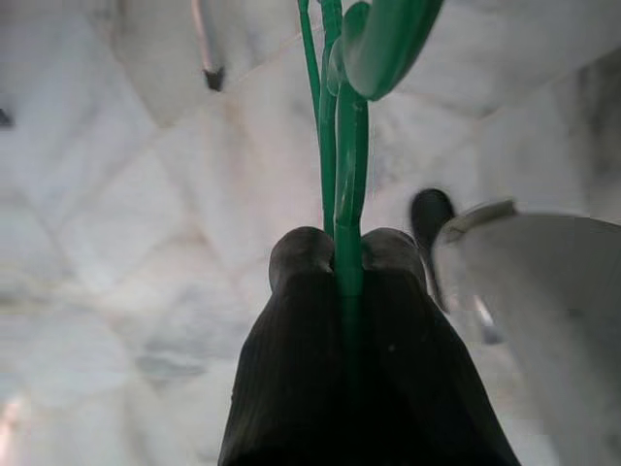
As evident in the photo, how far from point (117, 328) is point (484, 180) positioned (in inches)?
26.04

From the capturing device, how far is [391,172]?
1.849ft

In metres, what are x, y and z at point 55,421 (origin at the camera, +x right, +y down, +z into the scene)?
(-0.530, 0.388, 0.803)

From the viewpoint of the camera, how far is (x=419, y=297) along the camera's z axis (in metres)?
0.068

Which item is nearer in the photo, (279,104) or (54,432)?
(279,104)

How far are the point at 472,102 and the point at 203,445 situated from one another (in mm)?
750

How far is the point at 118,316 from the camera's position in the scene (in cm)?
69.3

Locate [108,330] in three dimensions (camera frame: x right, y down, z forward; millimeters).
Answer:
(-370, 174, 707)

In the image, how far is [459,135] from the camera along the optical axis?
541 millimetres

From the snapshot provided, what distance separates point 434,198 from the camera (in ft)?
1.818

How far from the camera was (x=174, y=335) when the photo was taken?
67.4 cm

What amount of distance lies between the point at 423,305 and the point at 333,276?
1.7 cm

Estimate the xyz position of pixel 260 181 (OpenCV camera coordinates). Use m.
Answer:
(-0.076, -0.082, 0.592)

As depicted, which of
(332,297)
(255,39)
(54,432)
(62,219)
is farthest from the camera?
(54,432)

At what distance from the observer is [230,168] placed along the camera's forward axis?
597 millimetres

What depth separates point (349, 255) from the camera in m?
0.075

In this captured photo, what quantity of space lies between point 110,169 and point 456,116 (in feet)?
1.791

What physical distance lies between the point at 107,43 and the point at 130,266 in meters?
0.364

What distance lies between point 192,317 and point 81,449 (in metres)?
0.437

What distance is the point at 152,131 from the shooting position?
610 mm

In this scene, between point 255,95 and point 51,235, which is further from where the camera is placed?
point 51,235

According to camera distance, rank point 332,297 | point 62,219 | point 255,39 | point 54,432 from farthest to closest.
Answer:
1. point 54,432
2. point 62,219
3. point 255,39
4. point 332,297

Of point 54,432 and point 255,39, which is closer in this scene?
point 255,39
